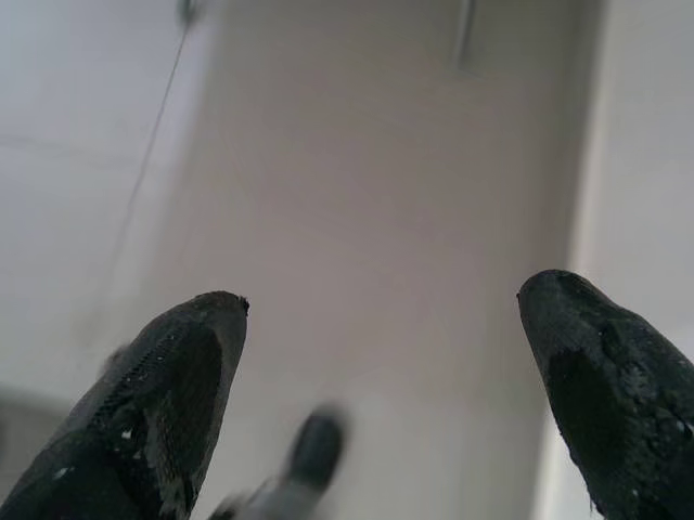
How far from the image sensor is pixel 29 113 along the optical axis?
865mm

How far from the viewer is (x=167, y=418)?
65 mm

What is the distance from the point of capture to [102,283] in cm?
79.9

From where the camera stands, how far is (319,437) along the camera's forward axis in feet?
2.214

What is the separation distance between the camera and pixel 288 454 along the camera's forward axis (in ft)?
2.205

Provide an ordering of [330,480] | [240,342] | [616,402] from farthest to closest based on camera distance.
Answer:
[330,480] > [240,342] > [616,402]

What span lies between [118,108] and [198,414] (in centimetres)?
93.7

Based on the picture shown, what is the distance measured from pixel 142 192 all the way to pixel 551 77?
0.814 meters

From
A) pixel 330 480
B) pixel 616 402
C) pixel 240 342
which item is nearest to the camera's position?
pixel 616 402

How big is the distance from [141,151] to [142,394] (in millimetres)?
877

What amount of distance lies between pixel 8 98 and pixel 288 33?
57.7 centimetres

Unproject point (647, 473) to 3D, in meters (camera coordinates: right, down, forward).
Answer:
(0.041, 0.030, 0.059)

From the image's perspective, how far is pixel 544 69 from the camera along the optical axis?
857 mm

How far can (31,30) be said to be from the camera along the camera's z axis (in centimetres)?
88.7

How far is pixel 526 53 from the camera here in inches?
34.00

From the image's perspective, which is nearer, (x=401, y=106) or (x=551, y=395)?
(x=551, y=395)

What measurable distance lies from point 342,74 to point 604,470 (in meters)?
0.894

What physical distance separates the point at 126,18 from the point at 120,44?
5.6 cm

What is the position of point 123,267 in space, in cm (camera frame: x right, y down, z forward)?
(-40.1, 2.0, 78.4)

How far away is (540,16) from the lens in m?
0.867

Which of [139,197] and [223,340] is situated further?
[139,197]

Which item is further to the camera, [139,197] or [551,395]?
[139,197]

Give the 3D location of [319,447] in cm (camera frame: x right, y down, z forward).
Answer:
(-4.3, 29.8, 67.8)
